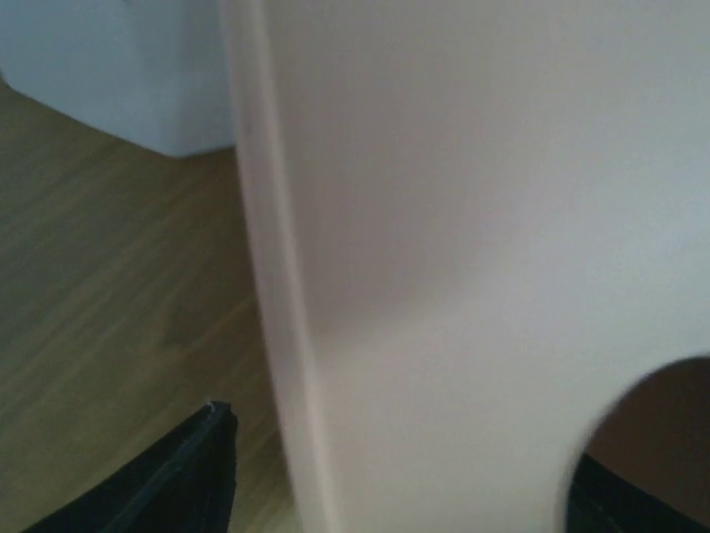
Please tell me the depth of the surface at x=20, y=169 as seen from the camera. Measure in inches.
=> 8.3 inches
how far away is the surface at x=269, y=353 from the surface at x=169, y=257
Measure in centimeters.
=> 6.9 centimeters
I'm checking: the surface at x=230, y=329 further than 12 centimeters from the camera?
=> Yes
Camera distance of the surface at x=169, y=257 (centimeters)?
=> 21.6 centimeters
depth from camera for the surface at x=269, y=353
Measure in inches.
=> 8.4 inches
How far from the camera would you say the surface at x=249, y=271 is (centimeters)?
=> 22.5 centimeters
